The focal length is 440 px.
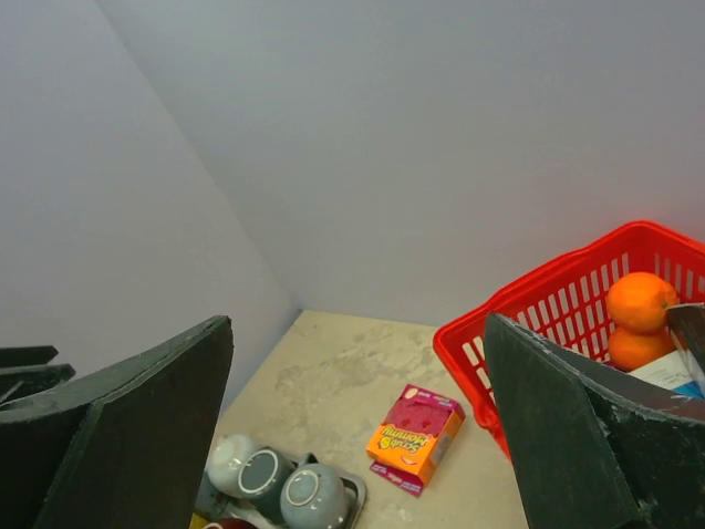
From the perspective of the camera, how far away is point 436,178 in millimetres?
667

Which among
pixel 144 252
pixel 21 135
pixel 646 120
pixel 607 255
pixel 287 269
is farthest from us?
pixel 287 269

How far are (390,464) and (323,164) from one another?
0.506 metres

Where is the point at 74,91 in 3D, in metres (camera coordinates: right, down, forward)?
(-0.481, -0.300, 0.759)

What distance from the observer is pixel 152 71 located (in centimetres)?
84.0

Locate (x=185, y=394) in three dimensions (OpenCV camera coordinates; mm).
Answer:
(-42, 33, 110)

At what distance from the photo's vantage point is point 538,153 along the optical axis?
0.559m

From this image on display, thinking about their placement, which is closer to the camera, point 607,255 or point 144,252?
point 607,255

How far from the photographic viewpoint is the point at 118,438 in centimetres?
8.1

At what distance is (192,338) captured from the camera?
0.118 metres

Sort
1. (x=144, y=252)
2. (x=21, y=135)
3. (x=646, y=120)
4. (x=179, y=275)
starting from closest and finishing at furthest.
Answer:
(x=646, y=120) < (x=21, y=135) < (x=144, y=252) < (x=179, y=275)

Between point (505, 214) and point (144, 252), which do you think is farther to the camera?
point (144, 252)

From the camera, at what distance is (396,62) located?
1.904 ft

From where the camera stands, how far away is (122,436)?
82mm

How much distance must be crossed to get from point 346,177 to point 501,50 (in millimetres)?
330

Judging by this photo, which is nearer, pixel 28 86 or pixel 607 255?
pixel 607 255

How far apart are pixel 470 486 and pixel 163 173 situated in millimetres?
791

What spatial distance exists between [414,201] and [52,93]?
632mm

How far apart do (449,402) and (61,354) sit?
0.659 meters

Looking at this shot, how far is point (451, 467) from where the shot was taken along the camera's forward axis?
0.650 meters

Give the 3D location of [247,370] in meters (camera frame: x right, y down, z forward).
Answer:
(-0.250, 0.252, 1.036)

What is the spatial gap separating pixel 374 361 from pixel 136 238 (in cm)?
52.5

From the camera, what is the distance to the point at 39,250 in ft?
2.354
